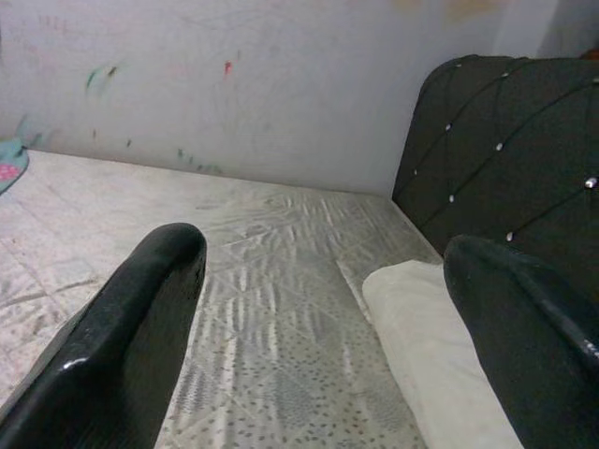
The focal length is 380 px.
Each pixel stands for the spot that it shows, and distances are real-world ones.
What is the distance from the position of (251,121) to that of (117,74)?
451 mm

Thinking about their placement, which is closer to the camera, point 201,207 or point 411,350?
point 411,350

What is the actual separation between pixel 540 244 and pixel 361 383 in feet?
1.443

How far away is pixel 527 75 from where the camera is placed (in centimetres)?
85.7

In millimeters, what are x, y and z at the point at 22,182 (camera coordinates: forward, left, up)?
(1027, 765, 108)

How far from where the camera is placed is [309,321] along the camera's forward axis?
72.0cm

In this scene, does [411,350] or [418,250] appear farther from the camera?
[418,250]

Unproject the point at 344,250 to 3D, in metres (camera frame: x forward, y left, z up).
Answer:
(1.006, -0.107, -0.073)

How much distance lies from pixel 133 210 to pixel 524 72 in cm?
101.5

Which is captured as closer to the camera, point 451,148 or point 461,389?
point 461,389

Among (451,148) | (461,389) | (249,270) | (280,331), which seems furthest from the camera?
(451,148)

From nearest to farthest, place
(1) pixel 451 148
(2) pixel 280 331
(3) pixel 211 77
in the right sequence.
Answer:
1. (2) pixel 280 331
2. (1) pixel 451 148
3. (3) pixel 211 77

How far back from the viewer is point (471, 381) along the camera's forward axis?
0.475 metres

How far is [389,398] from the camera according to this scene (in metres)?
0.591

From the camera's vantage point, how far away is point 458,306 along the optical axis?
98 millimetres

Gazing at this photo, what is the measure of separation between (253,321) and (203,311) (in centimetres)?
9.2

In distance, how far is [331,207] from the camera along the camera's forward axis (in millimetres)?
1260

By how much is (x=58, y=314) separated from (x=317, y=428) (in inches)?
17.80

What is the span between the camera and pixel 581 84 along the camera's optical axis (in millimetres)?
718

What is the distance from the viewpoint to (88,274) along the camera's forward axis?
72.4 centimetres

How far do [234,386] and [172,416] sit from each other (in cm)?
9.3

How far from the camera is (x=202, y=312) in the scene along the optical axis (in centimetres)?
68.5

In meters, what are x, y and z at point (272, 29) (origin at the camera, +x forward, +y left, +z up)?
(1.210, 0.101, 0.618)
